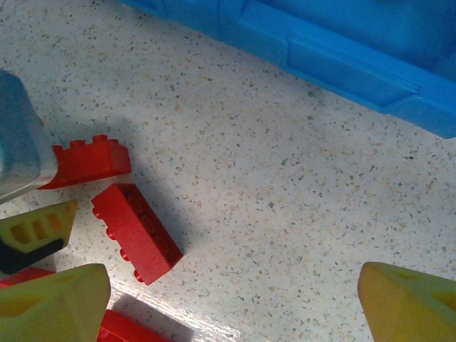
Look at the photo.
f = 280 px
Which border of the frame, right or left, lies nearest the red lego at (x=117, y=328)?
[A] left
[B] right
[A] left
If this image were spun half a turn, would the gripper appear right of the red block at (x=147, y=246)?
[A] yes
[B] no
[B] no
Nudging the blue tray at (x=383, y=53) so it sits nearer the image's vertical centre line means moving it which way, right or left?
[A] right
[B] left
[B] left
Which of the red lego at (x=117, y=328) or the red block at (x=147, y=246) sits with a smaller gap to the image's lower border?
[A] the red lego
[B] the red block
[A] the red lego
